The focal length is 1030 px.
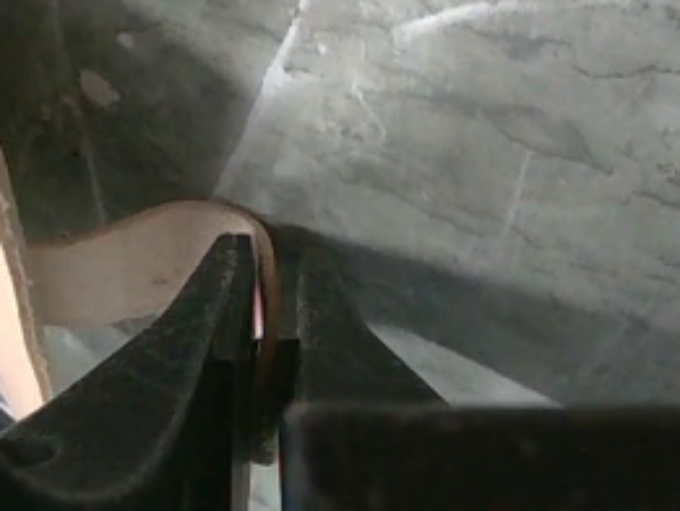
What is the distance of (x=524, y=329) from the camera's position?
0.13 metres

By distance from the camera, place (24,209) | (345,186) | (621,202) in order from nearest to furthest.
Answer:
(621,202)
(345,186)
(24,209)

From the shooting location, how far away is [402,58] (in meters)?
0.12

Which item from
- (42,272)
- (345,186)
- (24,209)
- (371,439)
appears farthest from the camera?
(24,209)

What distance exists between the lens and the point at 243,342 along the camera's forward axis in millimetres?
103

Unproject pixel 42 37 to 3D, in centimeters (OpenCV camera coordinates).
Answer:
(-4.8, -3.5, 16.1)

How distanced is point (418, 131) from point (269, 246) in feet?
0.12

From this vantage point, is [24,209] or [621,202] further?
[24,209]

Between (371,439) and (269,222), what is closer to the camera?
(371,439)

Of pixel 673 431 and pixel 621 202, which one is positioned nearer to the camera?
pixel 673 431

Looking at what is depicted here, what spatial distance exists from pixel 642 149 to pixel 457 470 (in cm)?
7.9

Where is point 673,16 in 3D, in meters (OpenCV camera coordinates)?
(0.031, -0.022, 0.093)

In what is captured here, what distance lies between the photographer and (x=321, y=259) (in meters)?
0.15

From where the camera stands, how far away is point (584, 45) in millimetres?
101

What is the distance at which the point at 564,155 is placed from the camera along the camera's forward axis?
0.366 feet

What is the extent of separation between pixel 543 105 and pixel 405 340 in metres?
0.05

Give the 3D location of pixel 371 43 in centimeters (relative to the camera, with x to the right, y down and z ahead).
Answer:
(0.4, -2.5, 11.9)

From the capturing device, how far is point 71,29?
155 millimetres

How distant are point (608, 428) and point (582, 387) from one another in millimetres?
102

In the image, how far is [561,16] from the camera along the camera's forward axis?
10.1 cm

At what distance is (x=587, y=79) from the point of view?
10.3 centimetres

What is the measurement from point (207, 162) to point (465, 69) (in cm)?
5.4

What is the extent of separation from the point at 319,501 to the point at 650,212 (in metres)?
0.08
